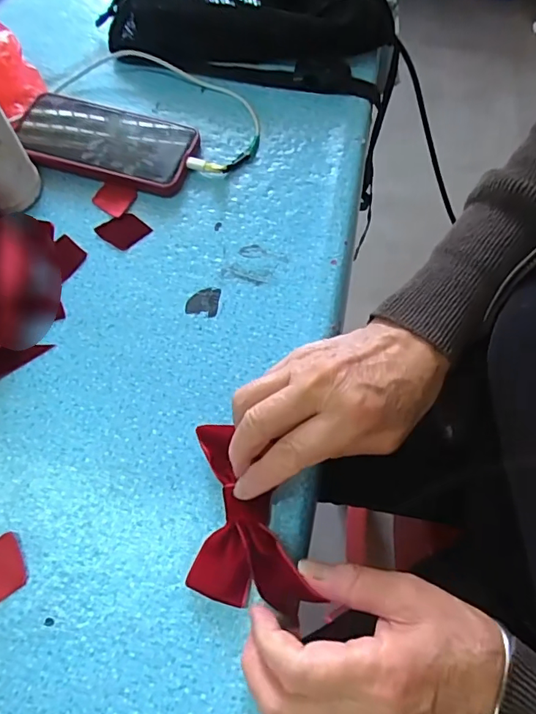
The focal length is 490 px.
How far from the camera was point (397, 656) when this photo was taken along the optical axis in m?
0.233

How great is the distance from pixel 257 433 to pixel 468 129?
1.549 metres

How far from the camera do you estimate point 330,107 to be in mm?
470

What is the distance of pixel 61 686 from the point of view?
28.1 centimetres

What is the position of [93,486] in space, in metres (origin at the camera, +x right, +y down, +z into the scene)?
(-0.117, 0.086, 0.324)

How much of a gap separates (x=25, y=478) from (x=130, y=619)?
0.115m

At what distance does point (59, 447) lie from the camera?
334 mm

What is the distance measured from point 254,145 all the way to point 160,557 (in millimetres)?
356

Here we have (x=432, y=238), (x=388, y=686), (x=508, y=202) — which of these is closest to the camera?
(x=388, y=686)

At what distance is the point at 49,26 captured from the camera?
50.9 centimetres

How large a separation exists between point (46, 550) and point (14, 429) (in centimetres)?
8.6

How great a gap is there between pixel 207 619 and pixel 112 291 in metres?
0.246

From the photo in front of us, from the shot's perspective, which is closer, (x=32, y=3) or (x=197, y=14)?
(x=197, y=14)

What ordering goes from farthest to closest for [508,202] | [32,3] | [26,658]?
[32,3] → [508,202] → [26,658]

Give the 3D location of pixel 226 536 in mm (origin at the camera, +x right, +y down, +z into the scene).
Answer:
(-26, 113, 305)

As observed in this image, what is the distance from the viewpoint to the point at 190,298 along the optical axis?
0.385m

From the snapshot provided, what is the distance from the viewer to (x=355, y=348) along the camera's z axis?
0.966ft

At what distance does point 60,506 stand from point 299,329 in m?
0.208

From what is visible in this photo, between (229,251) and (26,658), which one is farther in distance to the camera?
(229,251)

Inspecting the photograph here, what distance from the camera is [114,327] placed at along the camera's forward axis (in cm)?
37.4

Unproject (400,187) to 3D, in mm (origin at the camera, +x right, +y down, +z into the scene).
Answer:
(331, -423, 1210)

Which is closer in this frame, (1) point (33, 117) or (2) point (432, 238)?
(1) point (33, 117)

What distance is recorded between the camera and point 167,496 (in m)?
0.325
